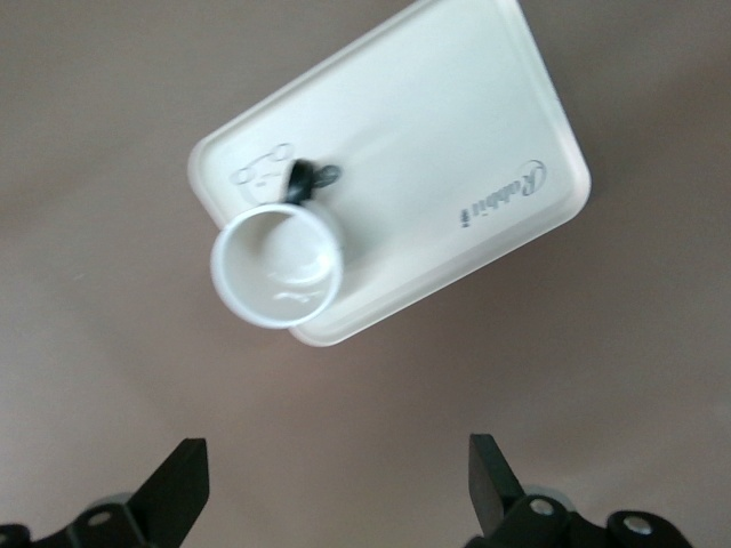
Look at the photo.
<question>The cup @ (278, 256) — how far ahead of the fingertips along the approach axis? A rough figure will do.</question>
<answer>26 cm</answer>
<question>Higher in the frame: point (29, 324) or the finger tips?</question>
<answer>Point (29, 324)</answer>
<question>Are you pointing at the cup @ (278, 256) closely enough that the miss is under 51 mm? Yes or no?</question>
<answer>No</answer>
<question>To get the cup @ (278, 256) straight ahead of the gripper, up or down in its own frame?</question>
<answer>Up</answer>
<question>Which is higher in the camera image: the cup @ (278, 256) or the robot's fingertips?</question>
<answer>The cup @ (278, 256)</answer>
